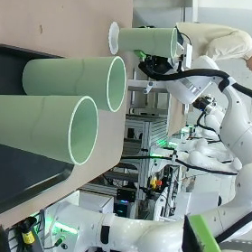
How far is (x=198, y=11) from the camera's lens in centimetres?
394.6

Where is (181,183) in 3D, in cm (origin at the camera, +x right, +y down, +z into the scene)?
(57.1, 59.5, 331.8)

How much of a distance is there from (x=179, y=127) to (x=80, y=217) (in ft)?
6.24

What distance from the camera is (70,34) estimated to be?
67.3 cm

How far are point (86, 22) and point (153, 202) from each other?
2.22m

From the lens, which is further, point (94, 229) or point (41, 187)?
point (94, 229)

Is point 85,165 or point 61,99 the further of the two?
point 85,165

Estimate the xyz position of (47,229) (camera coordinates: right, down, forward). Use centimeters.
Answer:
(-23.2, 31.6, 93.8)

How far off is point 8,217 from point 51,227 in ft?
1.47

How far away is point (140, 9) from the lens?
4106 mm

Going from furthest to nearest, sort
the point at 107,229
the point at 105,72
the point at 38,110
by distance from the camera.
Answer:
the point at 107,229 → the point at 105,72 → the point at 38,110

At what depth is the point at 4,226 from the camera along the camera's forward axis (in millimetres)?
526

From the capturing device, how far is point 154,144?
2649mm

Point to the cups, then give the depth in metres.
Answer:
(49,126), 0.371 metres

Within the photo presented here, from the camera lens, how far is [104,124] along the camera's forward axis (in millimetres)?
939

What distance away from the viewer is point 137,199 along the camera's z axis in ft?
8.82

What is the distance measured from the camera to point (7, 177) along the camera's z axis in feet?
1.70

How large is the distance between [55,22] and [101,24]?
0.25 meters
